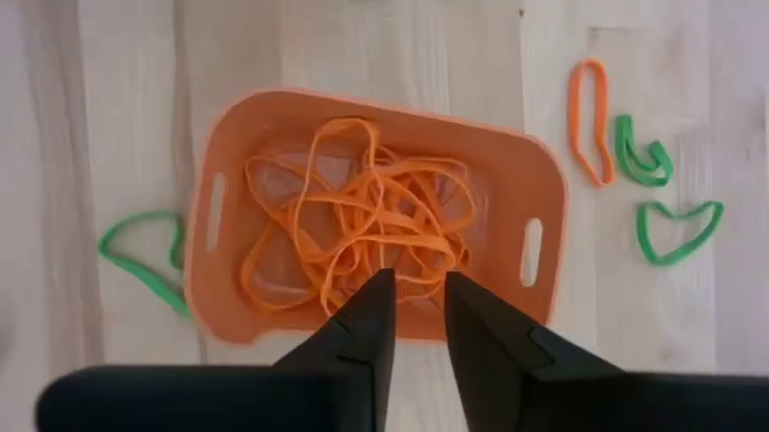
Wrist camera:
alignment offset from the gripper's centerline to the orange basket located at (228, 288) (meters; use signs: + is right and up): -0.080, -0.034
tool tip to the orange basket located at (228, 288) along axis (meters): 0.054
